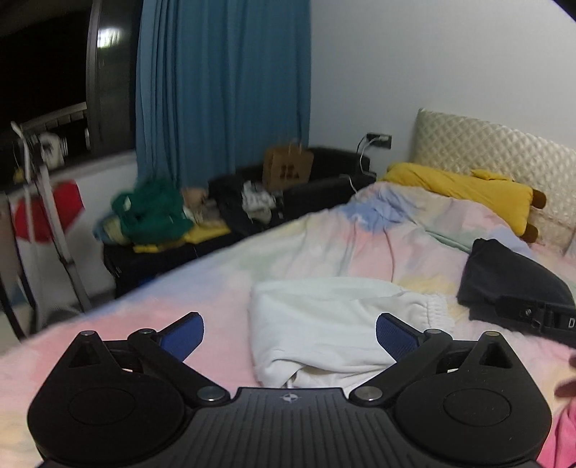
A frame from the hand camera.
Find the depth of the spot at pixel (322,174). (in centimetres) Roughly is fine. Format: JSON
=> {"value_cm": 194}
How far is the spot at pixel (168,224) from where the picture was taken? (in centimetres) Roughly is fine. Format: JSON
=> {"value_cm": 124}
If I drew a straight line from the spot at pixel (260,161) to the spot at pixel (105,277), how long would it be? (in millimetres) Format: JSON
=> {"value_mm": 1464}
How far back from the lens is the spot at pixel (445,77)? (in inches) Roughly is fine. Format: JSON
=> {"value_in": 44}
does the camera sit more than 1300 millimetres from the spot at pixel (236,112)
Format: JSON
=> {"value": true}
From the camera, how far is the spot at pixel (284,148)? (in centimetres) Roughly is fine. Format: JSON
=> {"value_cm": 186}
